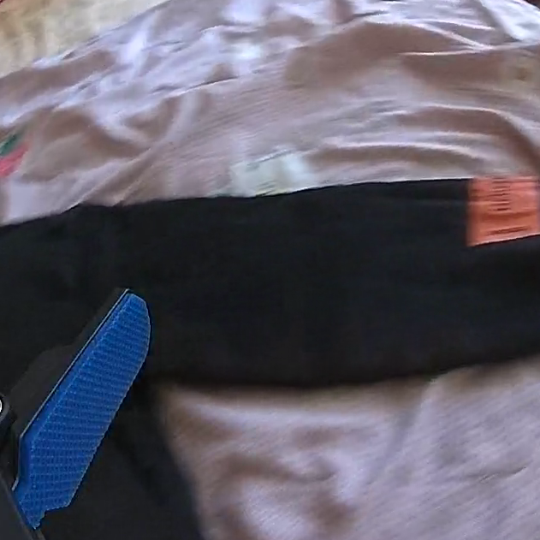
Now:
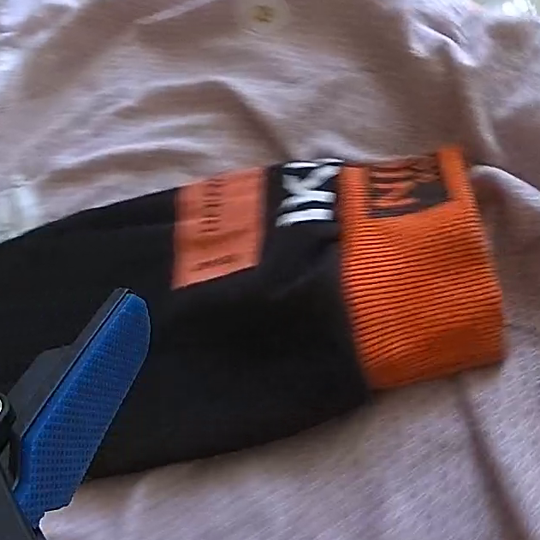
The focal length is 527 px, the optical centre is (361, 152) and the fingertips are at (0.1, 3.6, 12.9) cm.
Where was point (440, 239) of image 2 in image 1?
out of view
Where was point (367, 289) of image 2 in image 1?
out of view
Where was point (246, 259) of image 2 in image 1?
[534, 230]
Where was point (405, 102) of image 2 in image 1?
out of view
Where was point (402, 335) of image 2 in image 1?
out of view
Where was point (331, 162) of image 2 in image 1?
out of view
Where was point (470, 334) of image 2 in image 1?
out of view
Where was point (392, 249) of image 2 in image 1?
out of view
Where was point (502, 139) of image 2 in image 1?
out of view
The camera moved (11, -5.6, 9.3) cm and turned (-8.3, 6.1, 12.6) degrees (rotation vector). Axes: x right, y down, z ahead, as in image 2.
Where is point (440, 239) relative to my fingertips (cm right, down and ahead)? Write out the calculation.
In image 1: out of view, so can't triangulate
Estimated depth: about 17.0 cm
Right of the camera = (x - centre x) * depth / focal length = (440 - 361) * 17.0 / 527 = 2.5 cm
Down from the camera = (y - centre y) * depth / focal length = (239 - 152) * 17.0 / 527 = 2.8 cm
Offset = (right, down, depth) - fingertips = (2.5, 2.8, 17.0) - (0.1, 3.6, 12.9) = (2.4, -0.8, 4.1) cm
Between the fingers? no
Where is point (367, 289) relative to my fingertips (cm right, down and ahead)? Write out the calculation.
In image 1: out of view, so can't triangulate
Estimated depth: about 16.5 cm
Right of the camera = (x - centre x) * depth / focal length = (367 - 361) * 16.5 / 527 = 0.2 cm
Down from the camera = (y - centre y) * depth / focal length = (289 - 152) * 16.5 / 527 = 4.3 cm
Offset = (right, down, depth) - fingertips = (0.2, 4.3, 16.5) - (0.1, 3.6, 12.9) = (0.1, 0.7, 3.6) cm
Between the fingers? no
